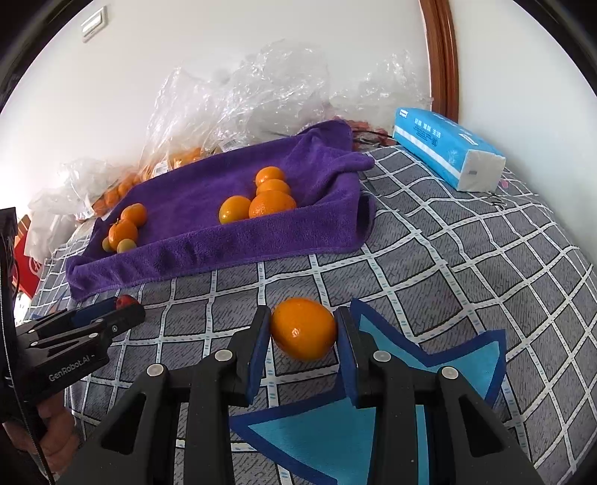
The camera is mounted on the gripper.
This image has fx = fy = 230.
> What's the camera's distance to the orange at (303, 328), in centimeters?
Somewhere near 9.9 cm.
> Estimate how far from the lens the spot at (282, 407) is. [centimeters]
Maybe 10.1 cm.
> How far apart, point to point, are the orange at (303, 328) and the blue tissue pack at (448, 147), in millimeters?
They're about 242 mm apart.
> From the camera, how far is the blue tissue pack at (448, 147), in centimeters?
It's about 19.8 cm away.
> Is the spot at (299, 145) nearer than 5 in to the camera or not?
Nope.
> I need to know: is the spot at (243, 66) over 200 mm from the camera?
Yep.
